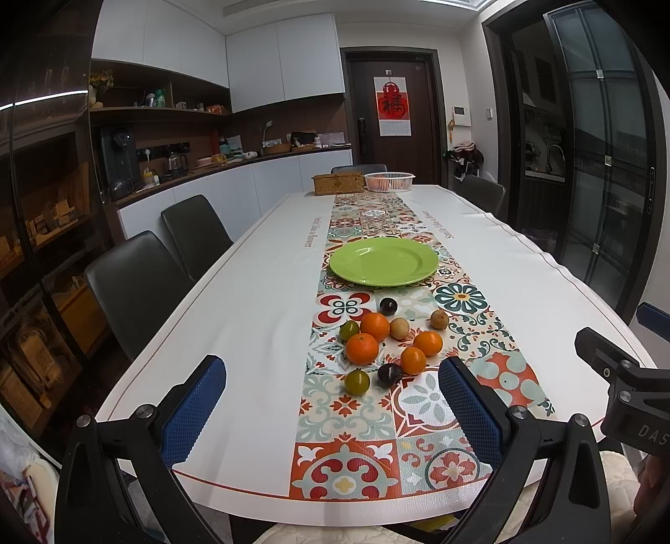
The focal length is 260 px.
Between the spot at pixel <374, 91> and the spot at pixel <347, 258>, the lens is nearest to the spot at pixel <347, 258>.
Between the spot at pixel <431, 261> and the spot at pixel <165, 160>, the lens is nearest to the spot at pixel <431, 261>.
Between the spot at pixel <447, 91> and the spot at pixel <336, 456>, the lens is nearest to the spot at pixel <336, 456>.
Going straight from the spot at pixel <431, 261> to the spot at pixel <447, 91> covers 97.1 inches.
In this image, the depth of the spot at pixel <476, 214> is roughly 31.2 inches.
